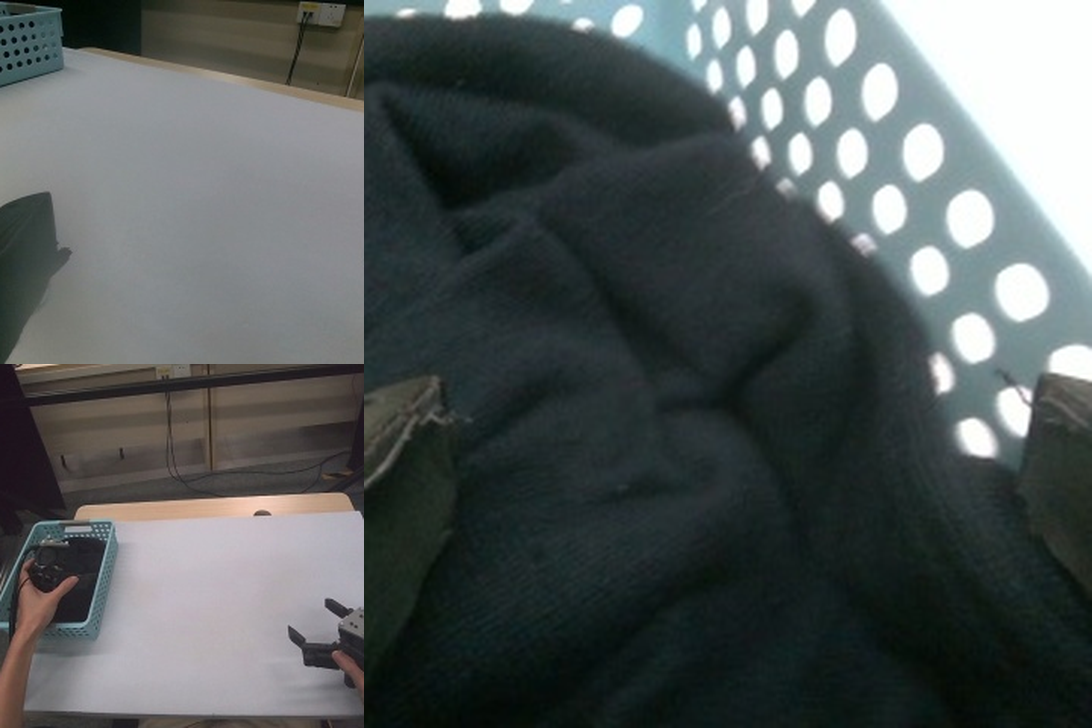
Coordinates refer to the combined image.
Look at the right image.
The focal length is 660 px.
Q1. How far is the dark knitted cloth seen at (601, 377) from me, looking through this camera?
A) 205 millimeters
B) 72 millimeters
C) 122 millimeters
A1. C)

Q2. Estimate depth: the spot at (872, 456).
A) 123 millimeters
B) 76 millimeters
A2. A)

Q3. camera to the spot at (601, 368) longer than camera to the spot at (702, 76)?
A) No
B) Yes
A3. A)

